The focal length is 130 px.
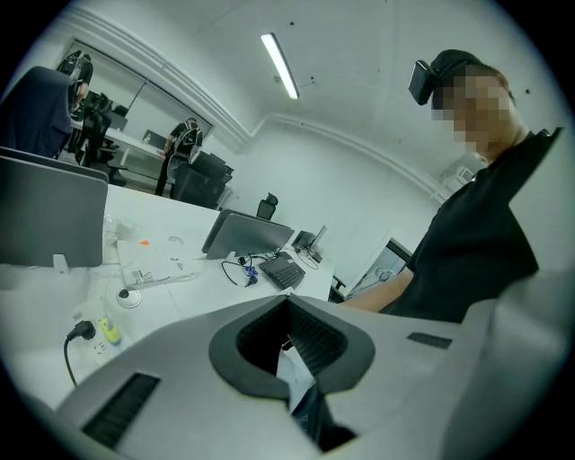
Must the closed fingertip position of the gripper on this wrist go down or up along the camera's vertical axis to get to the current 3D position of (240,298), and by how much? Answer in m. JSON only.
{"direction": "down", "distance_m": 0.223}

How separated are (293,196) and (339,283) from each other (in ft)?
6.277

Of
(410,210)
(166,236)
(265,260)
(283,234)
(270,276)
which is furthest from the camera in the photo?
(410,210)

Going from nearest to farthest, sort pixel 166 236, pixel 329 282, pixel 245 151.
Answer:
pixel 166 236, pixel 329 282, pixel 245 151

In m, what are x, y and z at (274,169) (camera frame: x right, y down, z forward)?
(-0.286, -1.436, 3.033)

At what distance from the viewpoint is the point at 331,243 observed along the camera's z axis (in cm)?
251.2

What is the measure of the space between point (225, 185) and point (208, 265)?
103.7 centimetres

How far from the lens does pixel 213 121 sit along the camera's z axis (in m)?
2.448

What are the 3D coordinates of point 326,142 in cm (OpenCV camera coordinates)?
(88.1, -193.9, 262.7)

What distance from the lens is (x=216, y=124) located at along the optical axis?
2.542 metres

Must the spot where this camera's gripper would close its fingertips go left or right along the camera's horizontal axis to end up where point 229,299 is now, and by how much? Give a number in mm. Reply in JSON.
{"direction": "left", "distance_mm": 223}

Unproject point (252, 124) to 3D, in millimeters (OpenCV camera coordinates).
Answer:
(-876, -2756, 2956)

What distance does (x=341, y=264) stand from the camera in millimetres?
2407

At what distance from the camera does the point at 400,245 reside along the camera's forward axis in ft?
6.816

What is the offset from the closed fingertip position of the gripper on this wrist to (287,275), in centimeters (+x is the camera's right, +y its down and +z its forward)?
(0.1, 24.4, 75.4)

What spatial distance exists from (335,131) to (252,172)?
215.8cm

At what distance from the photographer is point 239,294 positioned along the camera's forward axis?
0.513 metres

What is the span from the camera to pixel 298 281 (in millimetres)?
883

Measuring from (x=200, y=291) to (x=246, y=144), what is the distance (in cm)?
408.2

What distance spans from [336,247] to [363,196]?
111.0 centimetres

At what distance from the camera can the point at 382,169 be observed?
2.217 m

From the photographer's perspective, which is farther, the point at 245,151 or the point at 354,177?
the point at 245,151

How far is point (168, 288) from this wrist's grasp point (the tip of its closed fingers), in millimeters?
451

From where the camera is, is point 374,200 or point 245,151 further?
point 245,151

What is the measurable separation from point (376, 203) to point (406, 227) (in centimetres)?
72.6

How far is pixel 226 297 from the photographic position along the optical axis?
1.501 ft

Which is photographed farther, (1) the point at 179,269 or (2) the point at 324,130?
(2) the point at 324,130
